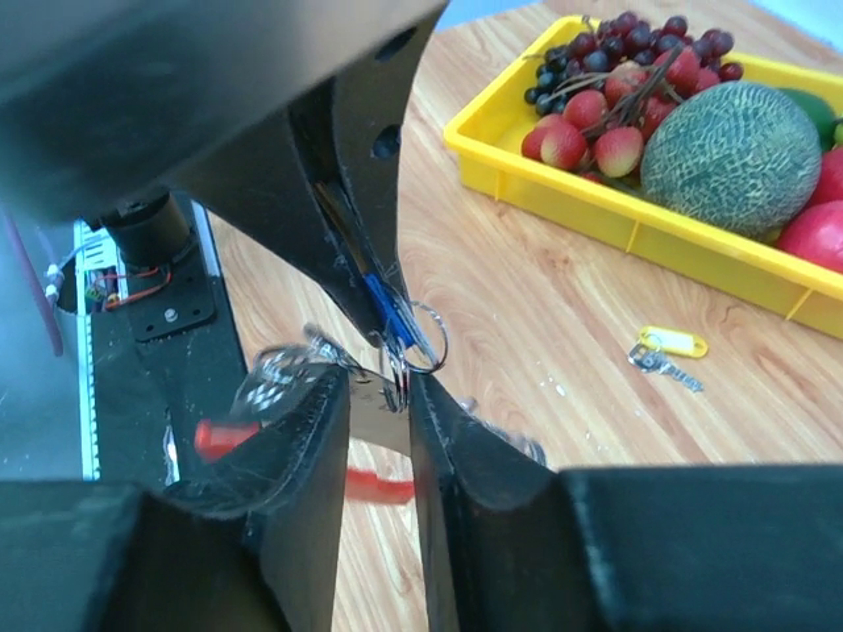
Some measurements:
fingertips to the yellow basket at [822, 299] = 0.394m
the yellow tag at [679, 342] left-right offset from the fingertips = 0.226m to the right
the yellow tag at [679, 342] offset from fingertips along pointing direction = 0.171m
